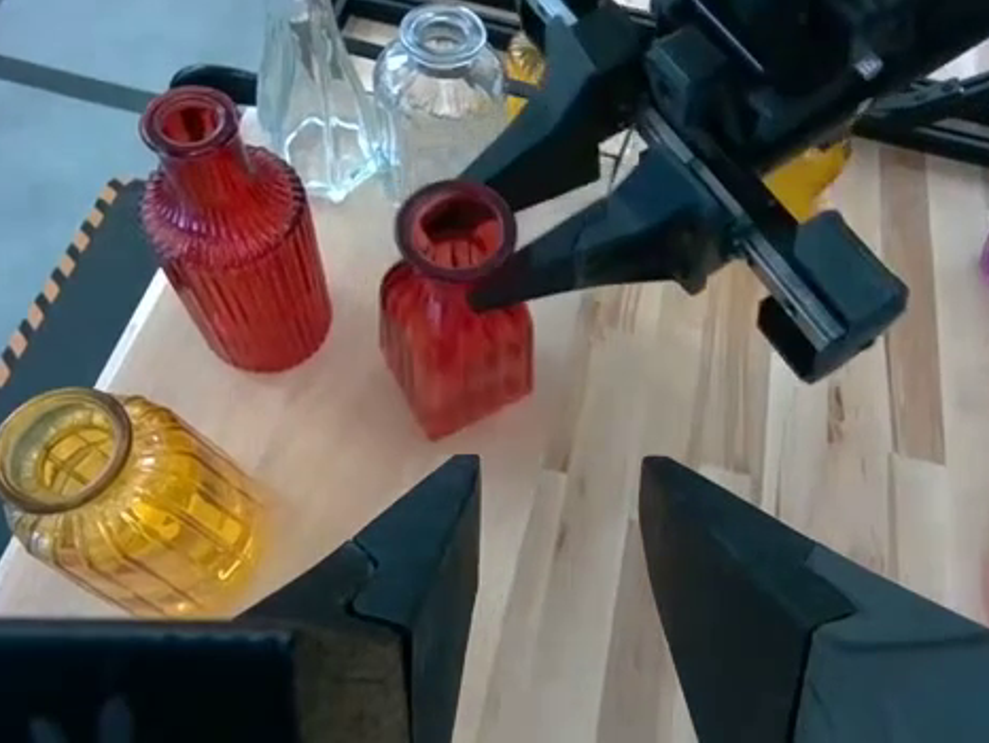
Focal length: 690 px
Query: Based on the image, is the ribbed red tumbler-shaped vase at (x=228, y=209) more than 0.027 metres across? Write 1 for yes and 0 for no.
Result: 1
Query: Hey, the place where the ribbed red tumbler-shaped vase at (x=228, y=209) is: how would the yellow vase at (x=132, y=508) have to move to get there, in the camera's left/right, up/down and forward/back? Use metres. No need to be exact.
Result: 0.01 metres to the right; 0.09 metres up; 0.04 metres forward
